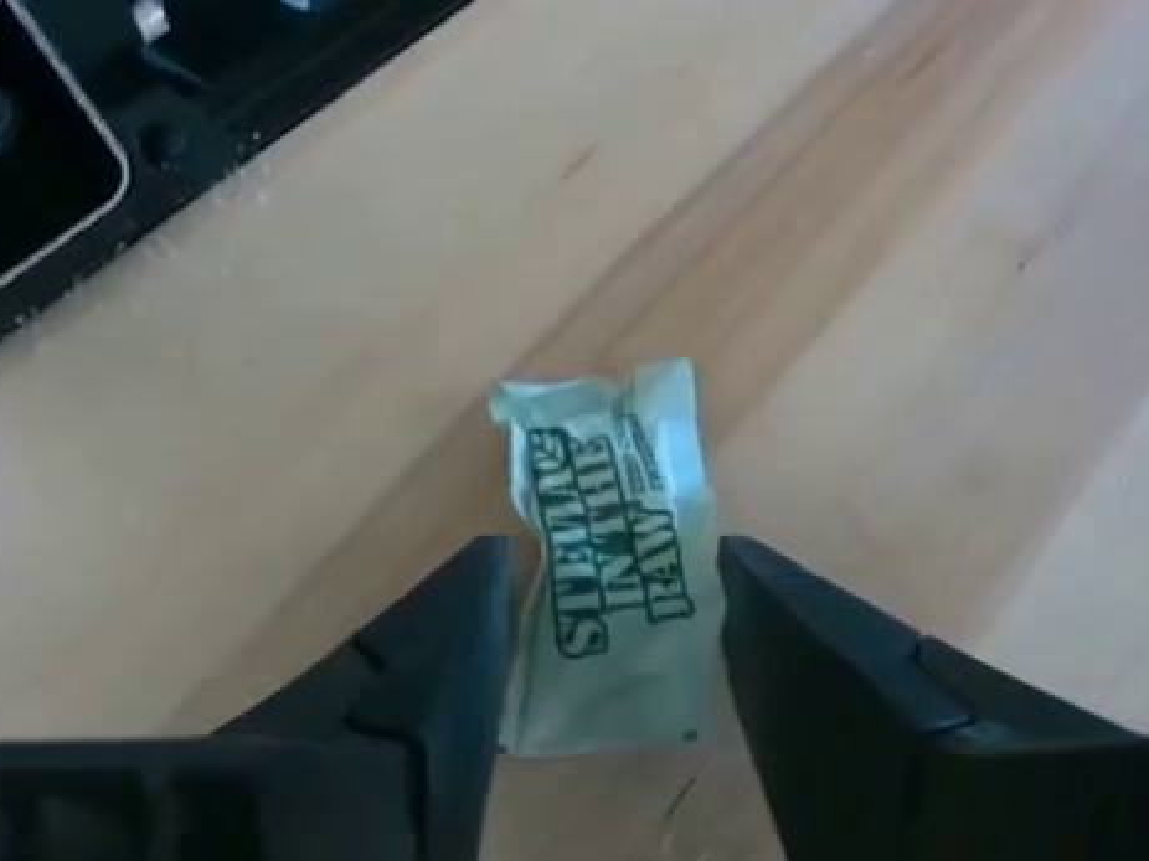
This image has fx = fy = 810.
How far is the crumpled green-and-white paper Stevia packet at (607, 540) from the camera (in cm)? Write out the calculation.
True span ≈ 5.2 cm
Opposite edges: (604, 380), (612, 747)
Apparent span = sqrt((612 - 604)^2 + (747 - 380)^2) = 367 px
Depth = focal length * true span / apparent span = 810 * 5.2 / 367 = 11.5 cm
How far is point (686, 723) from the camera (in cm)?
10.4
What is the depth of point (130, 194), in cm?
13.1
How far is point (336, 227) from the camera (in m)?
0.140
